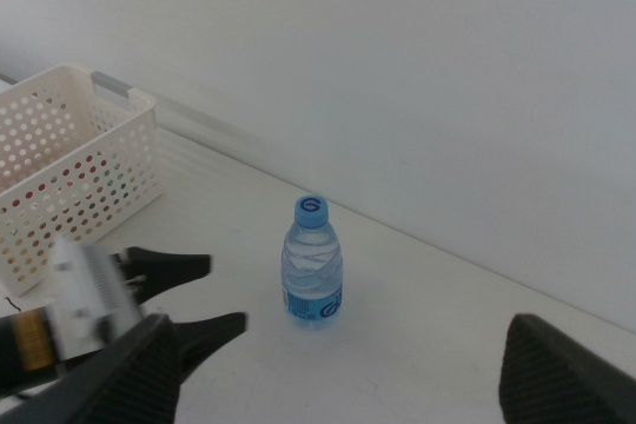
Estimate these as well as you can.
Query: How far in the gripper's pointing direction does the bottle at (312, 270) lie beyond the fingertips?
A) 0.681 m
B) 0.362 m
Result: B)
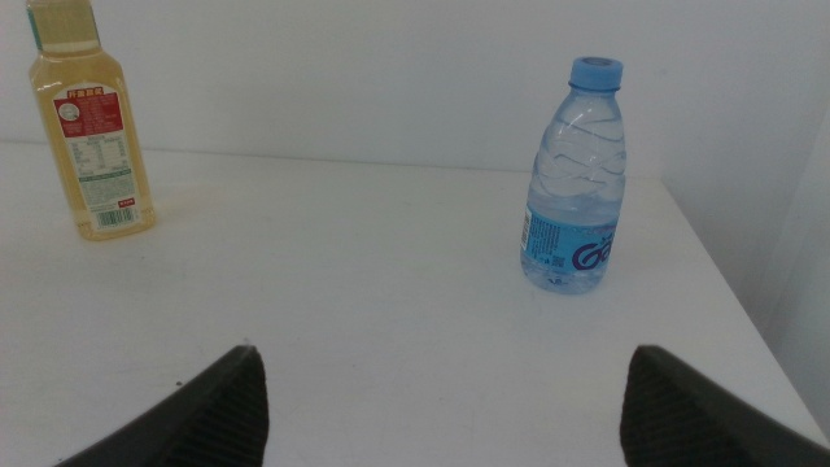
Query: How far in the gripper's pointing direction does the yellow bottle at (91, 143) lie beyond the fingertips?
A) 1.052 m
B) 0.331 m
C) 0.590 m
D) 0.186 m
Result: B)
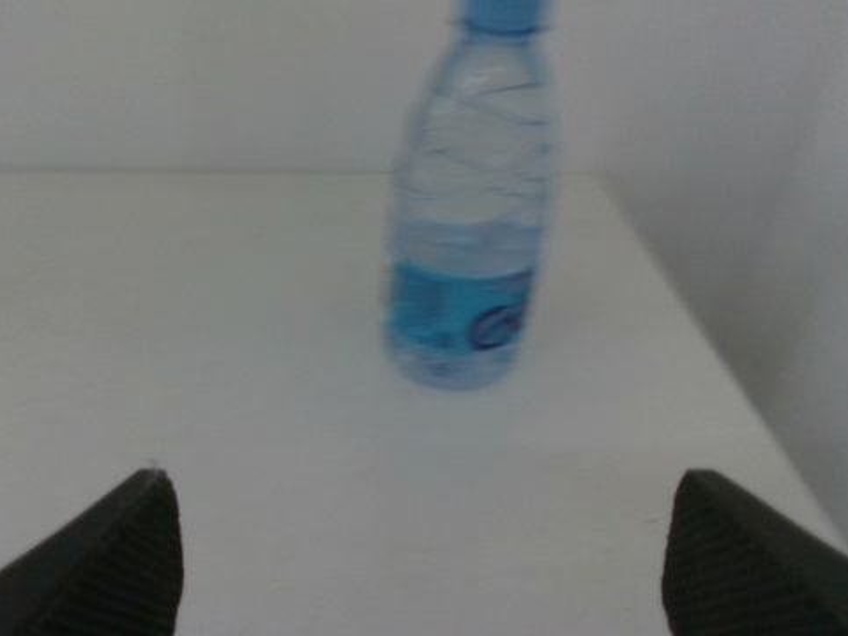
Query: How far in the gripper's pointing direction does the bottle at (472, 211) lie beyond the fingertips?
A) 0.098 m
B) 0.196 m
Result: B)
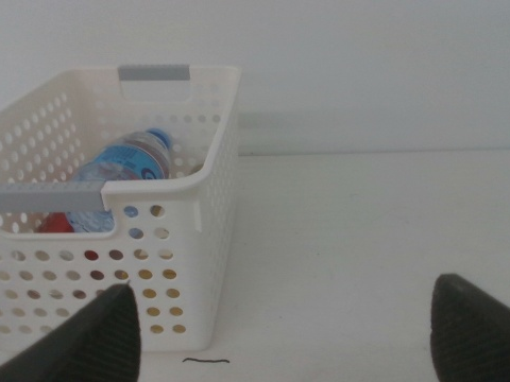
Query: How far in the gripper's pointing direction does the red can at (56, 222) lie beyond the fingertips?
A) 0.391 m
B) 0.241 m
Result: B)
